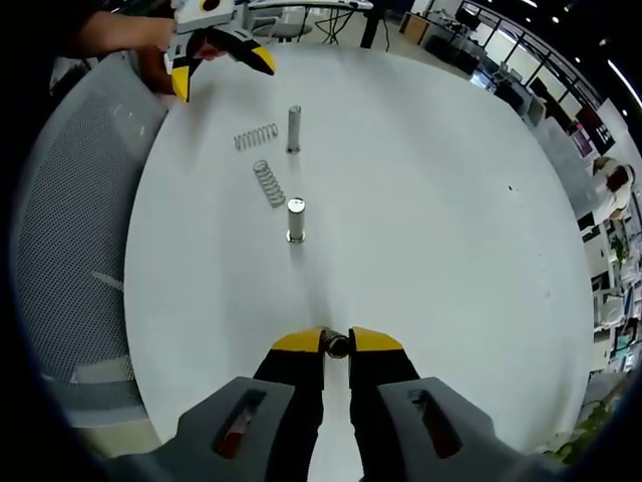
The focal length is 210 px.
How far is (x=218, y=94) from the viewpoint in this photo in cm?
25.4

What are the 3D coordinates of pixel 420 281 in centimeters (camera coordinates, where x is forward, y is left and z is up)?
(19.2, -8.8, -4.3)

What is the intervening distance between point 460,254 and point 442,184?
0.097 m

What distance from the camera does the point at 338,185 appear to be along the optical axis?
0.217m

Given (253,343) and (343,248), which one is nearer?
(253,343)

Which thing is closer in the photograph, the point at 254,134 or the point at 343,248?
the point at 343,248

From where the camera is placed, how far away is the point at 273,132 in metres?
0.231

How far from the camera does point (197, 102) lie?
241 mm

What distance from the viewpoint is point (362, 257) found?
0.192 metres

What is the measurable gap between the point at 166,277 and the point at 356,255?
18.2 centimetres

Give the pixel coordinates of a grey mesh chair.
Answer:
(69, 241)

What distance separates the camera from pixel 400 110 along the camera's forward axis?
299 millimetres

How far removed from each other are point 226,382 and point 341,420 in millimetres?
103

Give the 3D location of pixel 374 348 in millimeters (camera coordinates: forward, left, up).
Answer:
(81, -19, -48)

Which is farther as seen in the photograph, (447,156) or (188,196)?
(447,156)

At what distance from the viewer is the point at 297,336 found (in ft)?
0.321

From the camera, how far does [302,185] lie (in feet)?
0.688

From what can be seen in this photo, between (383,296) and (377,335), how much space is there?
0.089 meters
